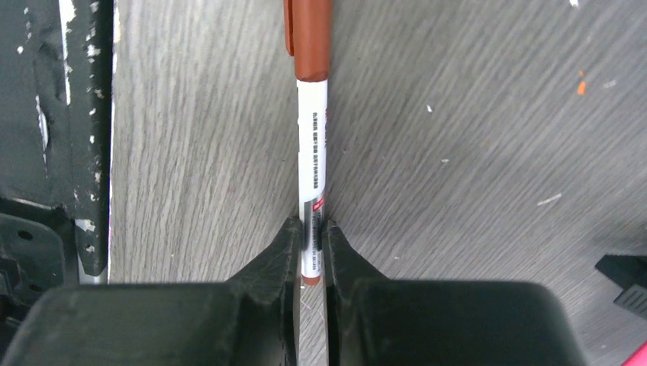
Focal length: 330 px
distance from camera to the spot at (460,24) (m)? Roughly is fine. Number only.
=> 0.10
The spot at (63,197) to the spot at (375,200), how far (m)? Roughly is fine. Number only.
=> 0.14
Distance between the spot at (253,56) and the spot at (460,24) please
Use m. Roughly is fine. Number only.
=> 0.07
Give me the range from the camera to the spot at (253,56). Use m. Roughly is fine. Number only.
=> 0.11
How far back from the lens is the spot at (15,218) (m)? Roughly is fine. Number only.
=> 0.14
What's the spatial distance between the spot at (179,33) and the spot at (15,218) (m)? Roughly is fine. Number only.
=> 0.11
Tell which is farther away: the spot at (179,33) or the spot at (63,197).
=> spot at (63,197)
